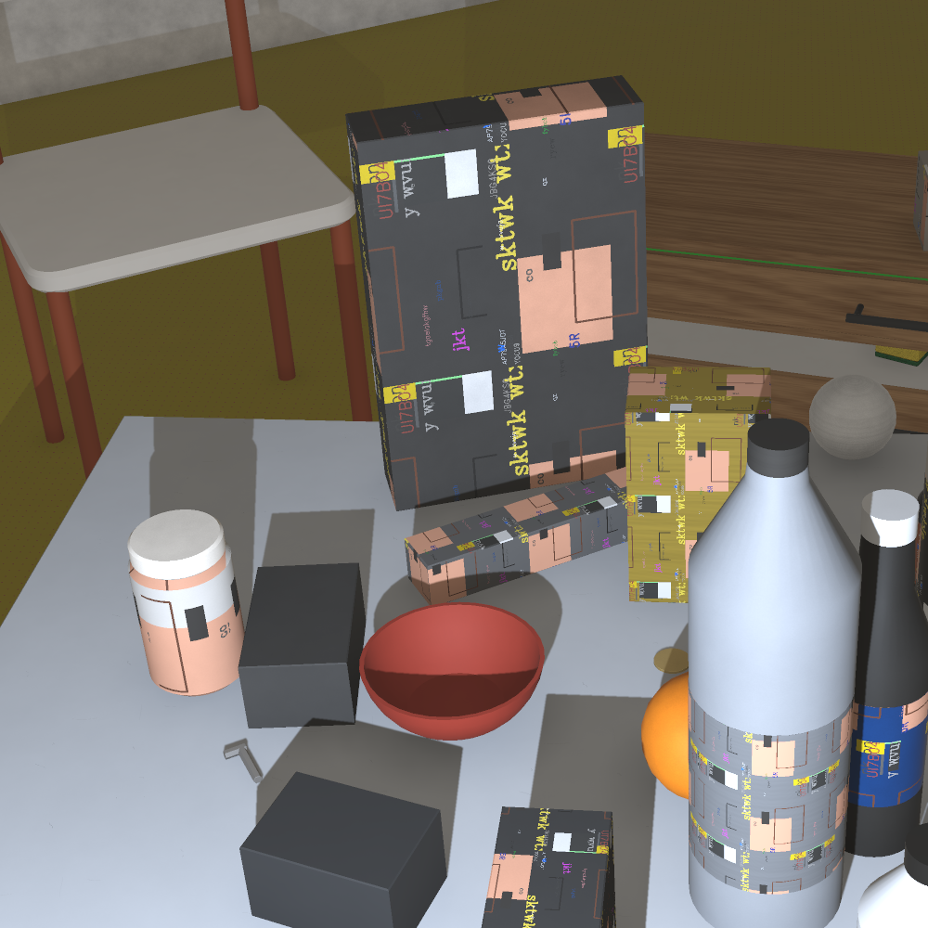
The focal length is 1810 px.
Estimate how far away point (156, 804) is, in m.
1.15
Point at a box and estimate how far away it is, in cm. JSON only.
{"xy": [502, 284], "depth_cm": 132.0}
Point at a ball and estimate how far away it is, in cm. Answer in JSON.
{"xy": [852, 417], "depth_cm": 138.2}
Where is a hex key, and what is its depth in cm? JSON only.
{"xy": [245, 760], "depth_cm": 116.9}
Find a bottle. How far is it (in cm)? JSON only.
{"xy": [888, 682], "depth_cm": 99.5}
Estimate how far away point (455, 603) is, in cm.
123.1
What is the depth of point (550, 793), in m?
1.13
